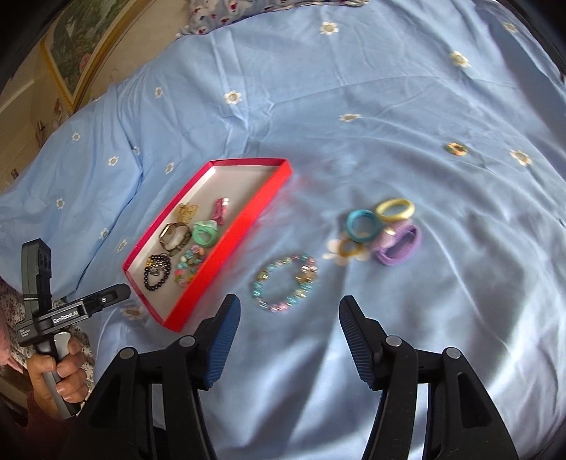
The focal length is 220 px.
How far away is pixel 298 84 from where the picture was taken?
433mm

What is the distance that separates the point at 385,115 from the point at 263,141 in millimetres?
257

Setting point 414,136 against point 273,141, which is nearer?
point 414,136

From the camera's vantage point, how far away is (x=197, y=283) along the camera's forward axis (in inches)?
9.04

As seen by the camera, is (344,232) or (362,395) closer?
(362,395)

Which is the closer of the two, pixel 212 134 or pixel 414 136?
pixel 414 136

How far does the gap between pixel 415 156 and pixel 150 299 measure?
420 mm

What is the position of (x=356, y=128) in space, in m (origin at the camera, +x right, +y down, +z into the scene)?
(0.120, -0.198, 0.329)

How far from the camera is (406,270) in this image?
161 mm

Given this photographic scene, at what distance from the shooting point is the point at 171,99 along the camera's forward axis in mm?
527

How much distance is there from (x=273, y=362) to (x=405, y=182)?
0.233 metres

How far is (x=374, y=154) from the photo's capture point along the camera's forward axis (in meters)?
0.270

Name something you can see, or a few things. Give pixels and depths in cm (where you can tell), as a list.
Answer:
- flower-printed sheet (353, 106): 37.9 cm
- pastel bead bracelet (286, 282)
- box (226, 254): 25.7 cm

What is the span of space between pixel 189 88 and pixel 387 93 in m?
0.551

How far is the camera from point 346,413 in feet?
0.340

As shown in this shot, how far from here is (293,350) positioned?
152 millimetres

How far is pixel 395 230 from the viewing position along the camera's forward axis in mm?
177

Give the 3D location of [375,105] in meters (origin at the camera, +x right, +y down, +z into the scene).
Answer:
(0.177, -0.277, 0.350)
